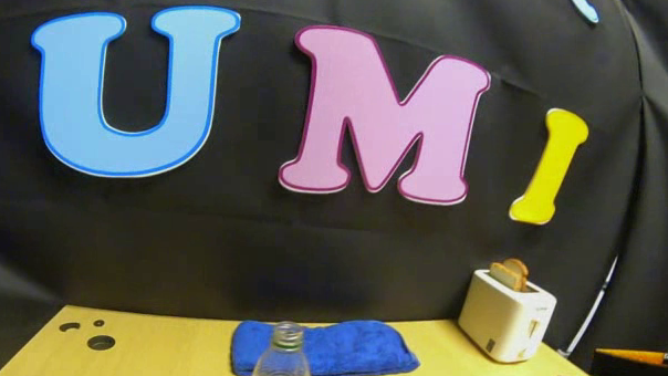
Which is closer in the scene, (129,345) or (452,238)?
(129,345)

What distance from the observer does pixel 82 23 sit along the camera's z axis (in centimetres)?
42.5

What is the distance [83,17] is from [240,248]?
560mm

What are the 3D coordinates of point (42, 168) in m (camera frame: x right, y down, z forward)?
(-0.502, -0.064, 0.469)

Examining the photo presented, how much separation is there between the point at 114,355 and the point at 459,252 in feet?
2.402

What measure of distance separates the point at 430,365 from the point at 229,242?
0.480m

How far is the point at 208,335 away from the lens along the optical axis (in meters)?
0.592

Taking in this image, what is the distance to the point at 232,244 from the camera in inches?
23.79

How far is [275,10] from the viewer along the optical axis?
0.518 m

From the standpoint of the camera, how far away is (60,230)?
50.7 centimetres

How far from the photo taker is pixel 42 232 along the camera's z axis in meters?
0.495

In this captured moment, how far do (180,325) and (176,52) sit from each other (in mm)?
585

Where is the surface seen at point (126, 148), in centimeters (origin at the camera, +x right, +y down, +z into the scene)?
(-32.7, -8.4, 49.9)

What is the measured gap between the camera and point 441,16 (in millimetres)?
600

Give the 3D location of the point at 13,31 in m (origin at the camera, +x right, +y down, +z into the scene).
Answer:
(-0.534, -0.371, 0.382)

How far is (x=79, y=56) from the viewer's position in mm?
438

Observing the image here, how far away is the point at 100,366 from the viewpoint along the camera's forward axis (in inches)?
16.59

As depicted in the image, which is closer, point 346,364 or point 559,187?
point 346,364

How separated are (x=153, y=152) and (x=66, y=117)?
0.571 feet

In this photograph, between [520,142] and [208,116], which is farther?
[520,142]

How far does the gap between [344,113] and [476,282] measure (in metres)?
0.515
